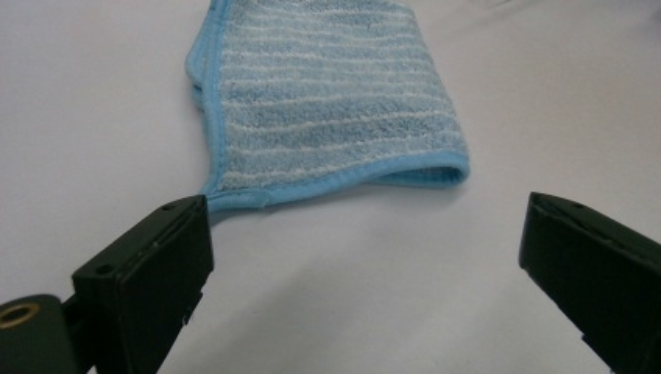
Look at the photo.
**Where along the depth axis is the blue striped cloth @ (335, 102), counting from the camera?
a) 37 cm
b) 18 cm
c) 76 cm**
b)

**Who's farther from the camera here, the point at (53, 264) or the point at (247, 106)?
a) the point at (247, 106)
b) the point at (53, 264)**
a)

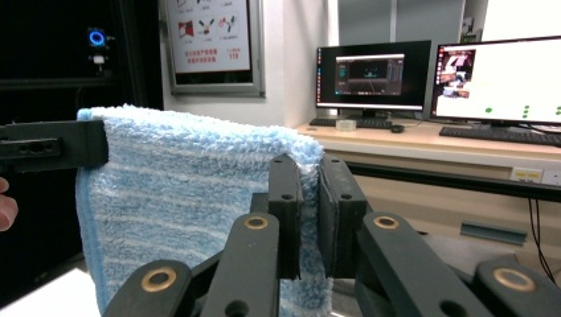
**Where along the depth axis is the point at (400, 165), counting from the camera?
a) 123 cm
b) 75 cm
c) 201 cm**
a)

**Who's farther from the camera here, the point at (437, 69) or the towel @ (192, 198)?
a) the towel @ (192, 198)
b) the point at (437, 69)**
b)

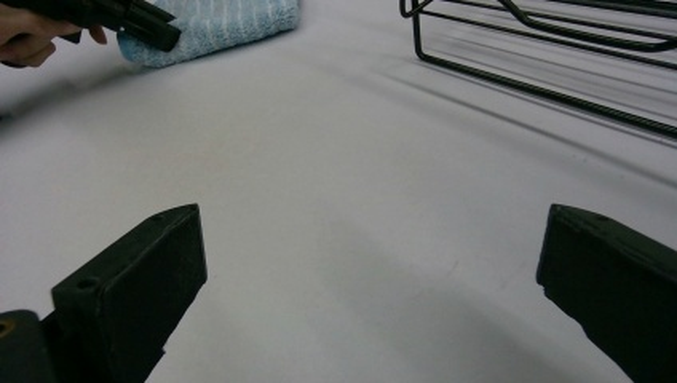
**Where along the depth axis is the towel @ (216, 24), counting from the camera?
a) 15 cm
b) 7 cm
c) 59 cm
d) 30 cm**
d)

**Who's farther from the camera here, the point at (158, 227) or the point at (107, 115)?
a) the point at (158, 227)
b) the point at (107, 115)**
b)

